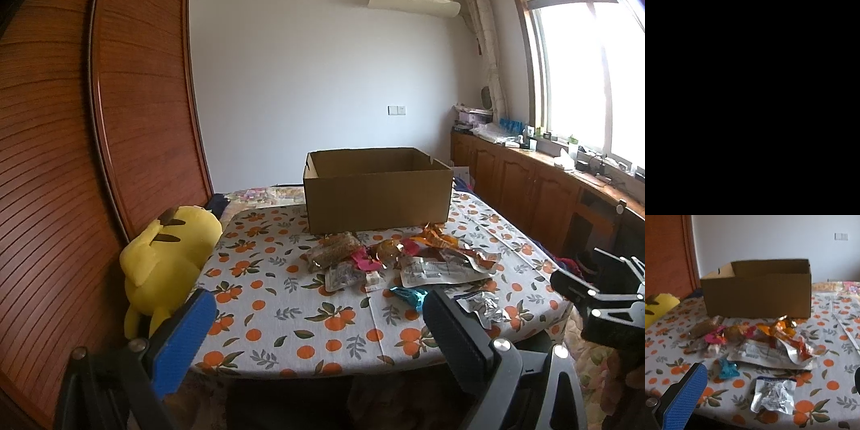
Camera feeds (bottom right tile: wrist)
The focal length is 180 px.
**What's the distance to point (804, 277) from the camera position?**
15.8 inches.

**What's the distance to the silver packet at (774, 395) from the camera position?**
9.6 inches.

**What's the distance to point (713, 285) from the camera position?**
18.6 inches.

**What's the distance to the small blue packet at (728, 369) from the camera position?**
12.1 inches.

**What's the distance to point (734, 218) from the camera position?**
78.0 inches.

**What's the distance to point (847, 321) from the camera position?**
16.4 inches.

